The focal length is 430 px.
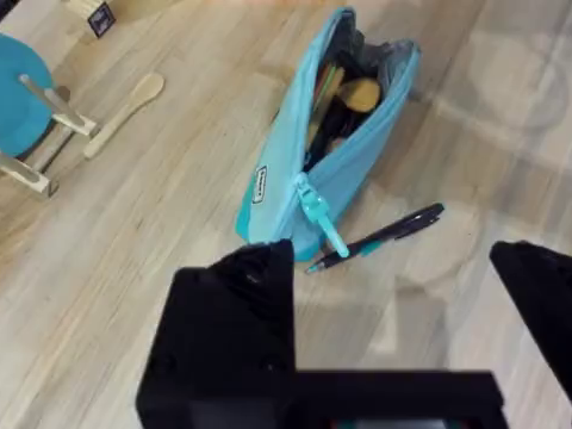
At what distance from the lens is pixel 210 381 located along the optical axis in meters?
0.096

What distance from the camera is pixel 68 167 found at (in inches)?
16.93

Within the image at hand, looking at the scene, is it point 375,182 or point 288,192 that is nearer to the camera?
point 288,192

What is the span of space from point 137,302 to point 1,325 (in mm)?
119

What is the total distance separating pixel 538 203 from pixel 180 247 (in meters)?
0.347

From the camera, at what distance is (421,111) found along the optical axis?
0.448 metres

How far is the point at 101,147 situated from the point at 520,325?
0.430 meters

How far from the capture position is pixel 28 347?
0.381 meters

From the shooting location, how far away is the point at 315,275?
39.8 cm

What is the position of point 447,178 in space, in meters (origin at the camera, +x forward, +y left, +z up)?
(0.426, -0.160, 0.036)

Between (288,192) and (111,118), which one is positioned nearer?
(288,192)

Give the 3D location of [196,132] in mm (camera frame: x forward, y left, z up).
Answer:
(440, 90, 82)

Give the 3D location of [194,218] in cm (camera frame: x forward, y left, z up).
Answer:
(41.5, 8.7, -0.4)

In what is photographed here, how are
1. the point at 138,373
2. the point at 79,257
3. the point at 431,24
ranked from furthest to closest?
1. the point at 431,24
2. the point at 79,257
3. the point at 138,373

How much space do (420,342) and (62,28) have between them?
48.8cm

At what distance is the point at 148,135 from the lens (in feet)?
1.443

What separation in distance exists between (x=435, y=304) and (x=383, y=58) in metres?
0.238

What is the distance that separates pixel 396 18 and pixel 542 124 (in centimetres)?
19.3

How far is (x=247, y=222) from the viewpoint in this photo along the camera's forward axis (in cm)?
38.6

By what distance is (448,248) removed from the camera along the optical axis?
405 mm

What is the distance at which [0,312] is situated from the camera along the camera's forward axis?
39.0cm

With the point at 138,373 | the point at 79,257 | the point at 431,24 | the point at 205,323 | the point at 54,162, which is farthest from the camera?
the point at 431,24

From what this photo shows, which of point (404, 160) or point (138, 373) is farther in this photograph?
point (404, 160)
